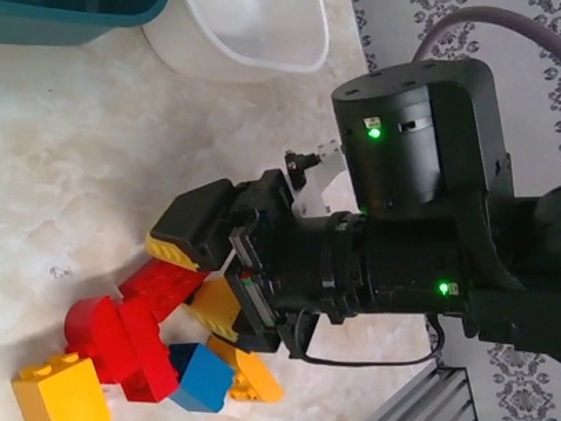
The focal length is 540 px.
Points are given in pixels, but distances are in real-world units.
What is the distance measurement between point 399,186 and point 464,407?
0.559m

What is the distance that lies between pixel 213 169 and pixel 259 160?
57mm

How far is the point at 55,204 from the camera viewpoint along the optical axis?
32.7 cm

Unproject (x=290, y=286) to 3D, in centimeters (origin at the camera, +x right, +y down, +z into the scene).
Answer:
(0.6, 4.2, 29.6)

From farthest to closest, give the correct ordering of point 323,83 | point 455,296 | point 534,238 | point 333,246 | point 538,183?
point 538,183 → point 323,83 → point 333,246 → point 455,296 → point 534,238

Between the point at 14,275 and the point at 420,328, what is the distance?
47.7 centimetres

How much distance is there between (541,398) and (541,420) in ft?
0.100

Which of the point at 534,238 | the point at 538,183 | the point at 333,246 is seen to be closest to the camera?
the point at 534,238

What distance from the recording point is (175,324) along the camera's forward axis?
0.374m

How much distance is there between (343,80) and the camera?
2.012ft

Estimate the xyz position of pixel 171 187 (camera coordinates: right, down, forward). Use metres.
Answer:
(-0.079, -0.016, 0.397)

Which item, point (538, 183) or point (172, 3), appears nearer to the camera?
point (172, 3)

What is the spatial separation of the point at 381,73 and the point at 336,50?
0.360m

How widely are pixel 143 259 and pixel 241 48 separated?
216 mm

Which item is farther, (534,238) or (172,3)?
(172,3)

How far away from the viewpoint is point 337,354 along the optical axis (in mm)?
507

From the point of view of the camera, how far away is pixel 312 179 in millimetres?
357

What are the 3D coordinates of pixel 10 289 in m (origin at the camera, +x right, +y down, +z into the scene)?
(-0.149, 0.044, 0.296)

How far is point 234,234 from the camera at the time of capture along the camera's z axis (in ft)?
0.955

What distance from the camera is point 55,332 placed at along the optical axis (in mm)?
309

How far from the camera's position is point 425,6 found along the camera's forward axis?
2.274 feet

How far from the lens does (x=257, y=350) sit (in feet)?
1.100

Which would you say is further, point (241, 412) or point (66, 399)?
point (241, 412)
